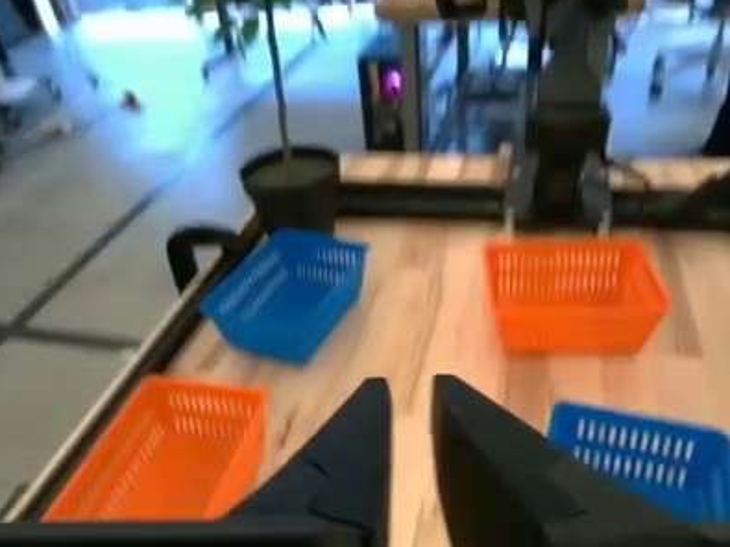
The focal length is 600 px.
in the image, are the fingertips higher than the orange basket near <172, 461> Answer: yes
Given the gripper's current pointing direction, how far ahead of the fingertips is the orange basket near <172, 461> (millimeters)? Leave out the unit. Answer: 312
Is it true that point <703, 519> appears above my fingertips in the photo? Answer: no
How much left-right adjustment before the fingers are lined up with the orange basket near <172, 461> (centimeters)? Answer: left: 15.7
